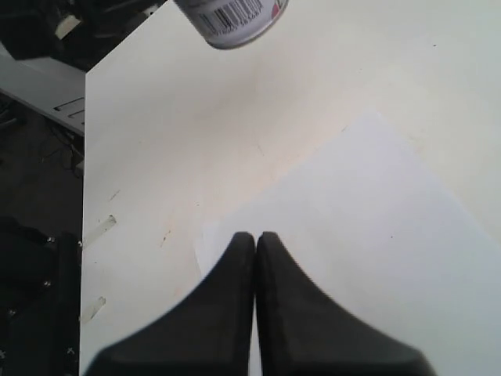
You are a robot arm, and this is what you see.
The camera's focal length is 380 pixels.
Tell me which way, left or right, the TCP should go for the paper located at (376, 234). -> Right
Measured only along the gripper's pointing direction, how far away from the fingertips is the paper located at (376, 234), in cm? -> About 16.3cm
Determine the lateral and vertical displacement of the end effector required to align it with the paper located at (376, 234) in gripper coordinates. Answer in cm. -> Right 9.9cm, then down 7.7cm
